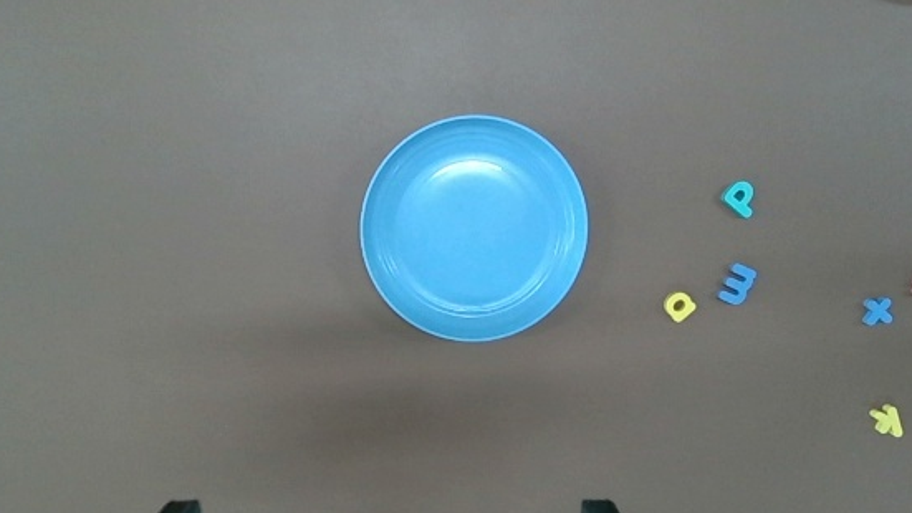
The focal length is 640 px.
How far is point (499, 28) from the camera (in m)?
0.553
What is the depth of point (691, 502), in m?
0.631
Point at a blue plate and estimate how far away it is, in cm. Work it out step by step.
Position in the image: (474, 207)
Endpoints: (361, 228), (586, 228)
Apparent size = 586 - 361 = 225 px
True size ≈ 19.5 cm
Depth = focal length · true size / apparent size = 640 · 19.5 / 225 = 55.5 cm
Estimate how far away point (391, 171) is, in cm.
55.1
